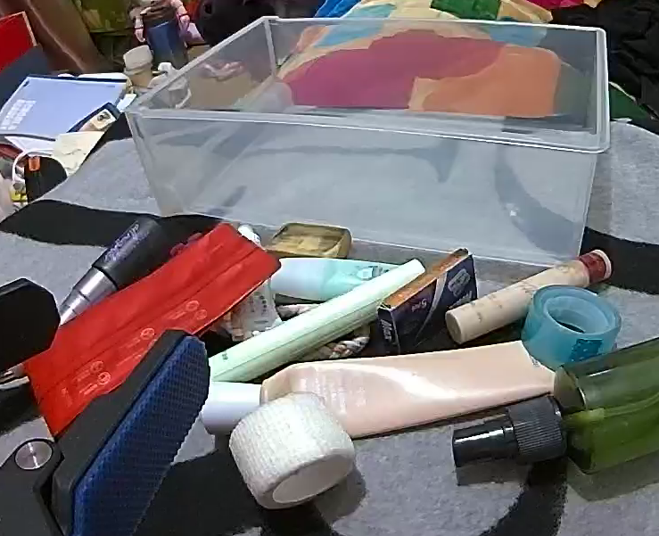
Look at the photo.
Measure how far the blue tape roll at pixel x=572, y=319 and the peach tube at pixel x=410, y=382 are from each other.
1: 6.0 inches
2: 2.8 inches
2
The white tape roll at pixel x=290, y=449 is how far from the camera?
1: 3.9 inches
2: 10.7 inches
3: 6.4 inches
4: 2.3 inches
3
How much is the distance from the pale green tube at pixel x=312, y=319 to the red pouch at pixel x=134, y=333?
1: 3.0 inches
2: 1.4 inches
1
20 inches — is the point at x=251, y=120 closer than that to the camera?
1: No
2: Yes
2
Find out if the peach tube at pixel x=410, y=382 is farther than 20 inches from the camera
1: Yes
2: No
2
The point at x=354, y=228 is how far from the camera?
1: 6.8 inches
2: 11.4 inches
2
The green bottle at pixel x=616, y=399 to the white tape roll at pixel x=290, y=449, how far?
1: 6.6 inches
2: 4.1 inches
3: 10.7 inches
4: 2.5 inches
2
